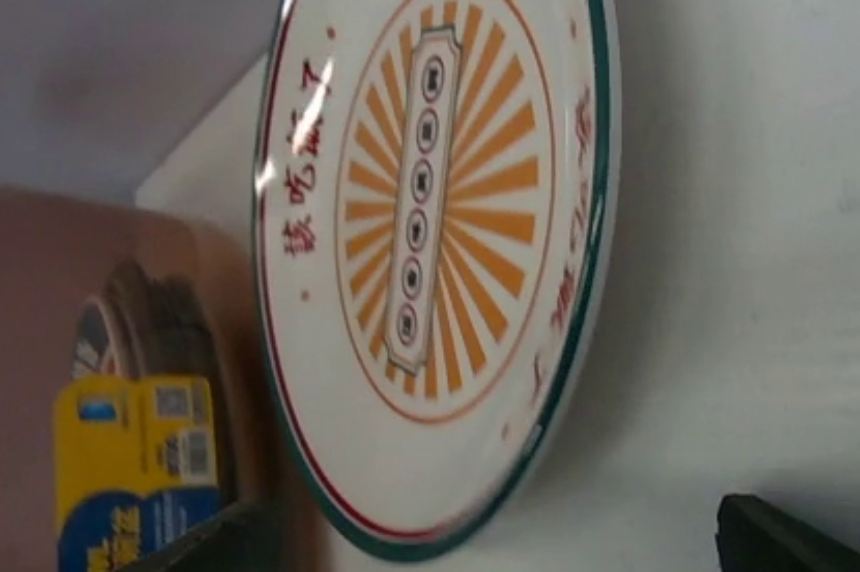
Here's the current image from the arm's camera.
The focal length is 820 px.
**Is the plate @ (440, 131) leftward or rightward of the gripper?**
Left

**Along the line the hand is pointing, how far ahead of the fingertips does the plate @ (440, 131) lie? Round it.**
Roughly 13 cm

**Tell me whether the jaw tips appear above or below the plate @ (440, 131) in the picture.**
Below

